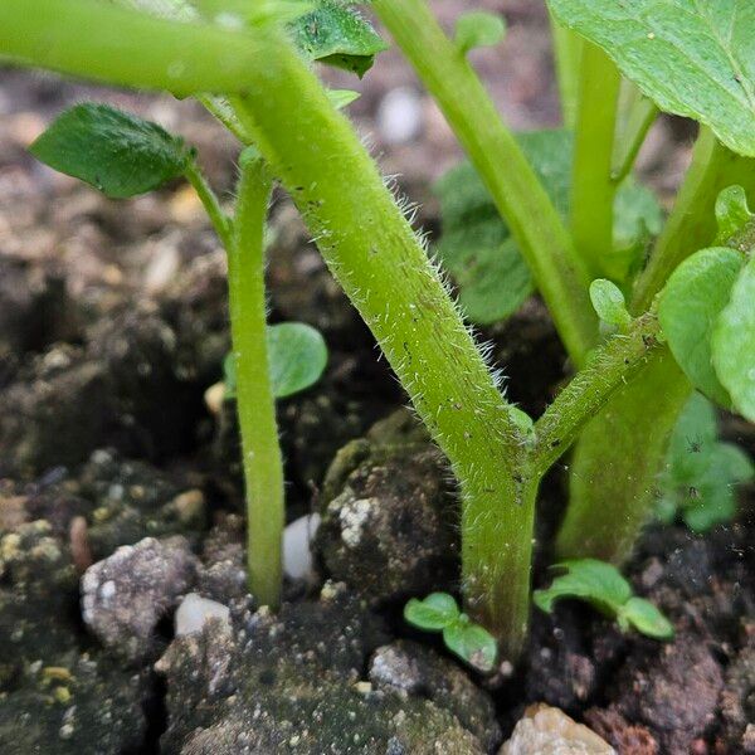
**The green leaf at (495, 243) less wide than 1 centimetre?**
no

**When you look at this photo, can you tell me which of the two, the young seedling at (604, 597) or the green leaf at (495, 243), is positioned farther away from the camera that took it?**
the green leaf

**how far is it the white pebble at (300, 548) to the green leaf at (495, 243)
(in centimetres) Round it. Write numbers in words.**
seven centimetres

**Need to know how long the small green leaf at (112, 150) is before moving on. (in centimetres) Round it. Write numbers in words.**
two centimetres

**Longest visible extent of the green plant stem at (254, 386) (centimetres)? Round it. Write numbers in words.**
seven centimetres

**From the camera, how far is the small green leaf at (112, 150) (centimetres)? Round it. Write numbers in words.**
twenty-one centimetres

**depth from camera for the white pebble at (300, 548)
(in centimetres) Round it. Write numbers in words.**
twenty-six centimetres

